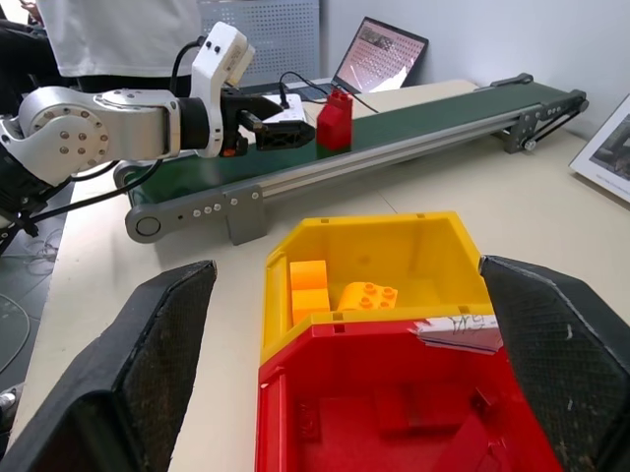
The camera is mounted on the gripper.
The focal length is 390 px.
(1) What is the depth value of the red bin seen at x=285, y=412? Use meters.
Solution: 0.24
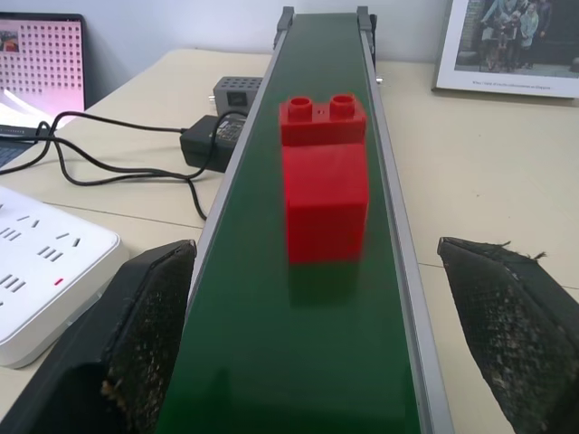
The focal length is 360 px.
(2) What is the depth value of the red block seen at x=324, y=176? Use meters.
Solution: 0.14
